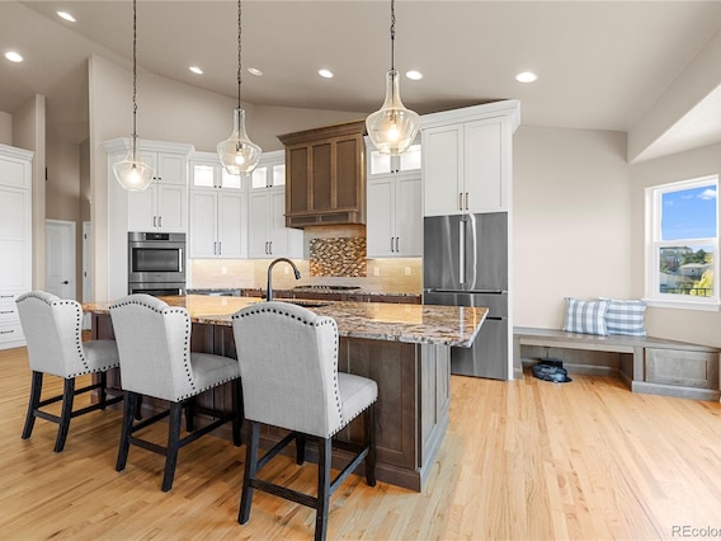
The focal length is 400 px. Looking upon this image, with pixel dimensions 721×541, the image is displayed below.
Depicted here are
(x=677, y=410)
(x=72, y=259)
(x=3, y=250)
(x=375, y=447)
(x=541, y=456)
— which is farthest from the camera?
(x=72, y=259)

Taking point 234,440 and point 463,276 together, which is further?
point 463,276

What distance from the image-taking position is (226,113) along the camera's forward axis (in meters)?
6.16

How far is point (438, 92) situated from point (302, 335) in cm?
344

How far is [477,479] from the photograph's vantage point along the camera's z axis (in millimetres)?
2153

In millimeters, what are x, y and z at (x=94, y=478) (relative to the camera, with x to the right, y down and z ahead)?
(-1425, 1111, 2093)

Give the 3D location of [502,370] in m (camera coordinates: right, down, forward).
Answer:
(1.40, 0.99, 4.03)

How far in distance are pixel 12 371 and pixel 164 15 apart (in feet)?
13.3

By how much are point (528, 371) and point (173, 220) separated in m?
4.73

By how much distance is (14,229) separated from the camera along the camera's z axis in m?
5.36

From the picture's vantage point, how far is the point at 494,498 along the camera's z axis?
1984 mm

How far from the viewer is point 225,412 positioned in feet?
8.50

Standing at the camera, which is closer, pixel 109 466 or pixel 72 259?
pixel 109 466

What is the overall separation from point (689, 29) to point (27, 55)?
262 inches

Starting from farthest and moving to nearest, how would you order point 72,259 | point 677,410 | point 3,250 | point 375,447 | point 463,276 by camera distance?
point 72,259 > point 3,250 > point 463,276 > point 677,410 > point 375,447

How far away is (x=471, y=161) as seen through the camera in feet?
13.6

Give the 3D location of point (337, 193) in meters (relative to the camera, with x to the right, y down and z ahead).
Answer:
(-0.29, -0.94, 4.90)

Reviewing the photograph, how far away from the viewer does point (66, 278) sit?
6823 mm

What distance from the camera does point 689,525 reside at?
1.84m

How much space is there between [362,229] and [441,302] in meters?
1.53

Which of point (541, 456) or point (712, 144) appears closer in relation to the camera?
point (541, 456)

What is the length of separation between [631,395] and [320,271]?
3728mm

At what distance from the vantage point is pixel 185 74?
5.32m
